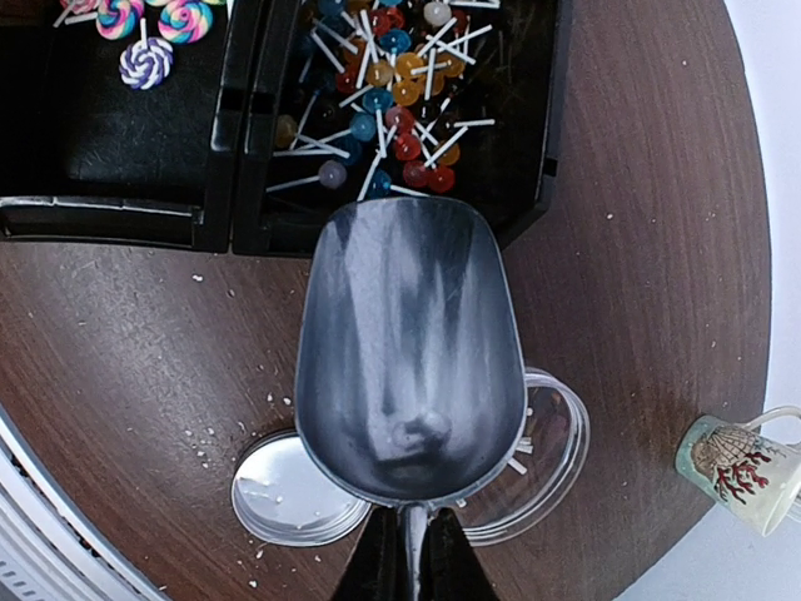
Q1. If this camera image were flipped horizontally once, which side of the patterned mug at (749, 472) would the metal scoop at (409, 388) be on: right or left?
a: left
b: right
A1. b: right

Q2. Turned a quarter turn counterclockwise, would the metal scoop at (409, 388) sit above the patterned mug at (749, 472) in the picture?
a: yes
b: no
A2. b: no

